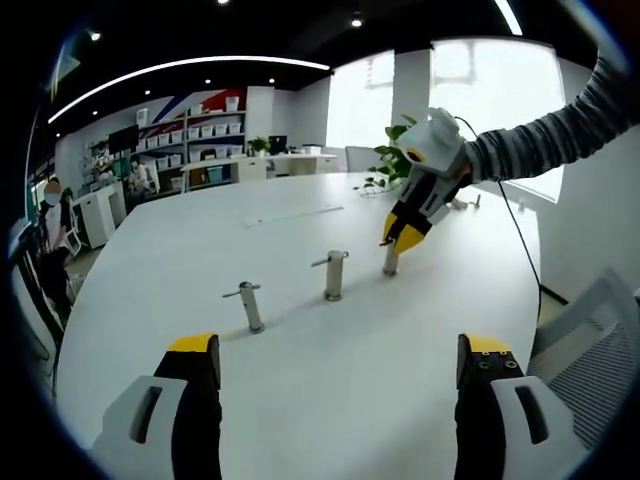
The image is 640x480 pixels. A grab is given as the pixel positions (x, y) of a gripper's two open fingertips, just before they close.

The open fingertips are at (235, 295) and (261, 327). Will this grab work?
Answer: Yes

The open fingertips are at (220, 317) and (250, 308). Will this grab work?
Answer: No

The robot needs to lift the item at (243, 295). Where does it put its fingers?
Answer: [[219, 317], [276, 300]]

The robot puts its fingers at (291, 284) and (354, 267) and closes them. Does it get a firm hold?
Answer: Yes

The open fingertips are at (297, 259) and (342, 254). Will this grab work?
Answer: No

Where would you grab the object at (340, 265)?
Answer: [[314, 270], [352, 279]]

